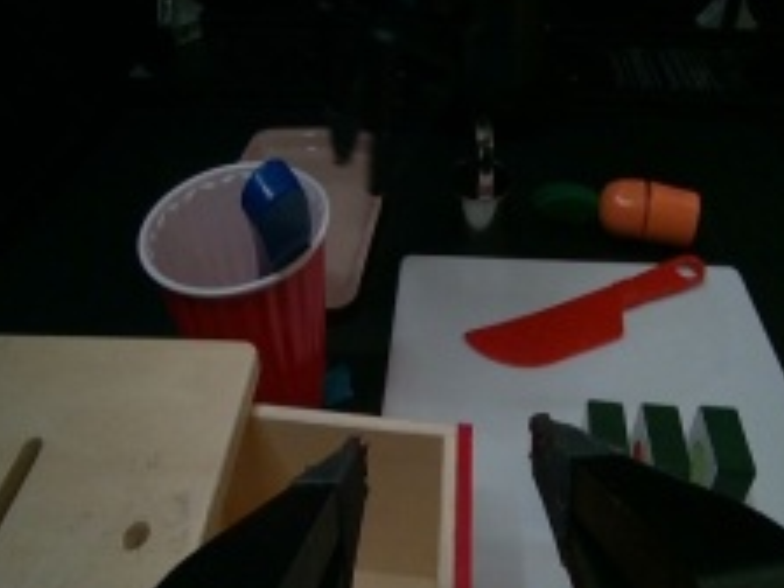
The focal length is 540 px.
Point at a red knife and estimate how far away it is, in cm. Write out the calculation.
Pixel: (589, 320)
Edge pixels: (582, 294), (599, 344)
Size in pixels = sqrt((599 - 582)**2 + (344 - 294)**2) = 53 px
Actual size ~ 3.5 cm
Distance from the camera = focal length * actual size / size in pixels = 540 * 3.5 / 53 = 35.7 cm
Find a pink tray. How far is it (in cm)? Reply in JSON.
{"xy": [355, 208], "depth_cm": 46.6}
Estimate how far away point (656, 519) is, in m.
0.089
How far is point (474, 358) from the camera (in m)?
0.360
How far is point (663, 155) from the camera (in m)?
0.513
